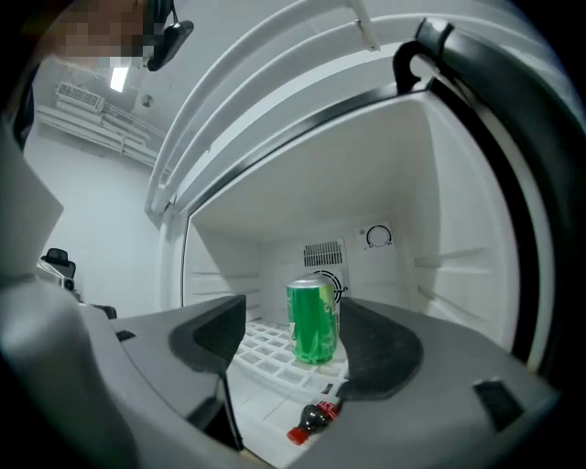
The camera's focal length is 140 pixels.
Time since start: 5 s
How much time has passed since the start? 5 s have passed since the start.
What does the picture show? A gripper with dark fingertips is positioned around a green can inside an open white fridge, with a small dark bottle with a red cap nearby.
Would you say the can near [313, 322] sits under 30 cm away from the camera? yes
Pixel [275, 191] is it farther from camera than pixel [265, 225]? no
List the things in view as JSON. ["gripper", "green can", "dark bottle with red cap", "open fridge", "white grid shelf", "ceiling light"]
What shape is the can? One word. Cylindrical
